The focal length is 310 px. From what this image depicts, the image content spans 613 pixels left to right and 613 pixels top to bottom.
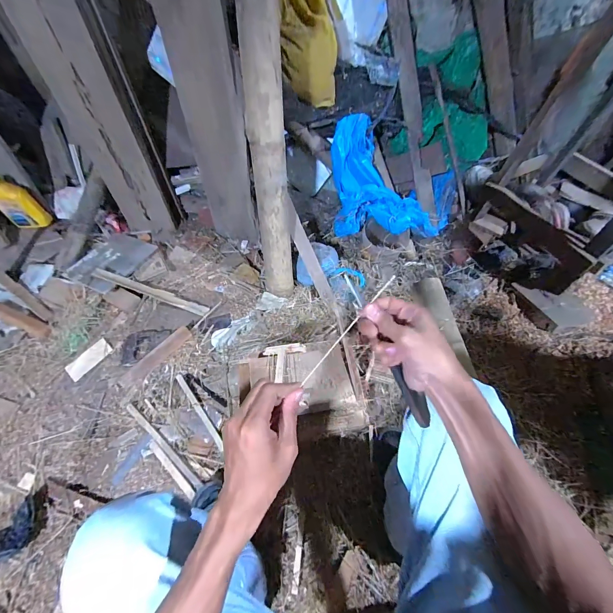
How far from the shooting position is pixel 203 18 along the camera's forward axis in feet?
2.285

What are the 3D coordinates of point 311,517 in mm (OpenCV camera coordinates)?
(10, 459, 680)

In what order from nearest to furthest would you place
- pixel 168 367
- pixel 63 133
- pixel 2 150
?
pixel 168 367 → pixel 2 150 → pixel 63 133

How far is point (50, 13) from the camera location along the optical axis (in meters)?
0.710

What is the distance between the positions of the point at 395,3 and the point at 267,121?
49.8cm

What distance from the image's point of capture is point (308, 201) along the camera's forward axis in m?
1.109

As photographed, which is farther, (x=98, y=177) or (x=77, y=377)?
(x=98, y=177)

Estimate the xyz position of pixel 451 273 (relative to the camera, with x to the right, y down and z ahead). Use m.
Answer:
(0.466, -0.106, 1.005)

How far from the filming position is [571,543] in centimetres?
27.7

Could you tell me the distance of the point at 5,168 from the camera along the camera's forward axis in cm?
100.1

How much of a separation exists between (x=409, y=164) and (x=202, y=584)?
106.8 centimetres

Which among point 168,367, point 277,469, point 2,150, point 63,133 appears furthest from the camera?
point 63,133

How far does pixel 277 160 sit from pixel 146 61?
24.54 inches

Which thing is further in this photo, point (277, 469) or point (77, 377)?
point (77, 377)

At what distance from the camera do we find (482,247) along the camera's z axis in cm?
102.4

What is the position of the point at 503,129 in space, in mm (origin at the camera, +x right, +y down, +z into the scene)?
(630, -564, 999)

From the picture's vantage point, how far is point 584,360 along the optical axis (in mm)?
749

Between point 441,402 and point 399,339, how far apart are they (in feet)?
0.254

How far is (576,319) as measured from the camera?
2.773ft

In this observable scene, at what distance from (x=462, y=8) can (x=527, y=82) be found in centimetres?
28.1

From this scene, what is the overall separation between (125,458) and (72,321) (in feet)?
1.445

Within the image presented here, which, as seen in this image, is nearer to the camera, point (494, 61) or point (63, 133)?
point (494, 61)

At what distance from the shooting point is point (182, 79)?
0.806 m
